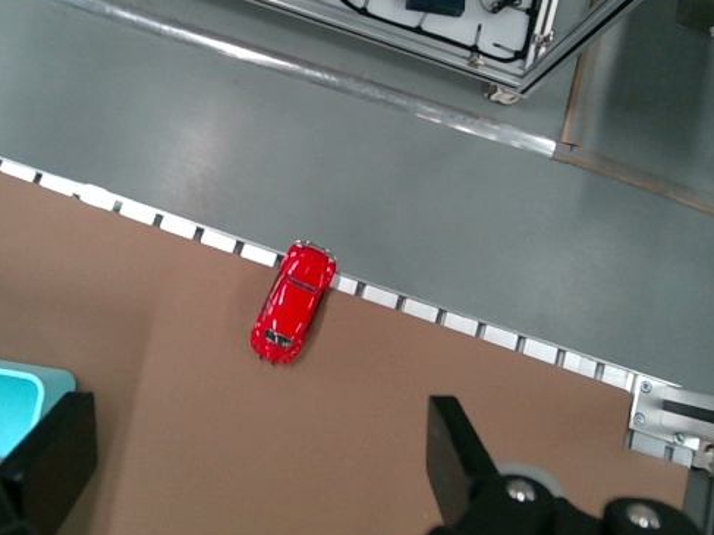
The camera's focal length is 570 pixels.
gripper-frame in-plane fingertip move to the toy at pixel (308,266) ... right by 0.018 m, down by 0.036 m
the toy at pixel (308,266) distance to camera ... 0.503 m
